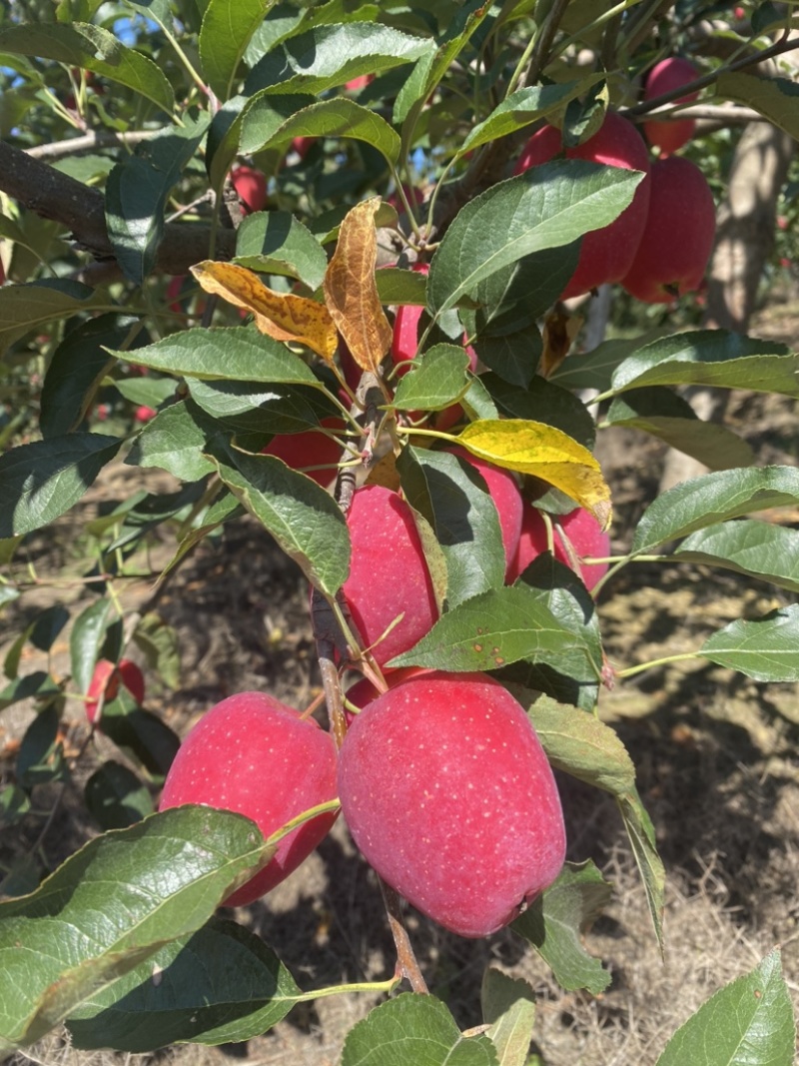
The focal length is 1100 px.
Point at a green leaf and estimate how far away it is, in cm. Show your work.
Position in the image: (191, 995)
Opposite edges: (69, 1029), (285, 967)
Size in pixels = sqrt((285 - 69)**2 + (1029 - 967)**2) = 225 px
True size ~ 7.7 cm
Depth = focal length * true size / size in pixels = 1100 * 7.7 / 225 = 37.6 cm
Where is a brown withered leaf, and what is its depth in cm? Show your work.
Position in the image: (357, 288)
Opposite edges: (355, 207), (364, 369)
Size in pixels = sqrt((364 - 355)**2 + (369 - 207)**2) = 162 px
True size ~ 5.4 cm
Depth = focal length * true size / size in pixels = 1100 * 5.4 / 162 = 36.7 cm
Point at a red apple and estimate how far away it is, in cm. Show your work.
Position in the image: (453, 800)
Opposite edges: (400, 683), (507, 922)
Size in pixels = sqrt((507 - 400)**2 + (922 - 683)**2) = 262 px
True size ~ 8.3 cm
Depth = focal length * true size / size in pixels = 1100 * 8.3 / 262 = 34.8 cm
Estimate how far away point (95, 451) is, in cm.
44.4
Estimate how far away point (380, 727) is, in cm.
35.5
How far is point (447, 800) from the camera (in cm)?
34.5
